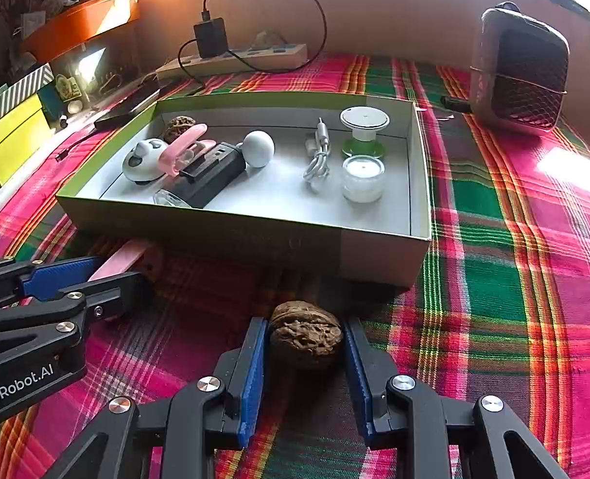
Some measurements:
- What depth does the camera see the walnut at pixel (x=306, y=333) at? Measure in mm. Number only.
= 104
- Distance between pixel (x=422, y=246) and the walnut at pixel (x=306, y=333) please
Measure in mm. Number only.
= 59
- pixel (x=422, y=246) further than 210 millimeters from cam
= No.
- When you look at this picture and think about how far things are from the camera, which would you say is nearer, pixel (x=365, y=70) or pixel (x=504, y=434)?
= pixel (x=504, y=434)
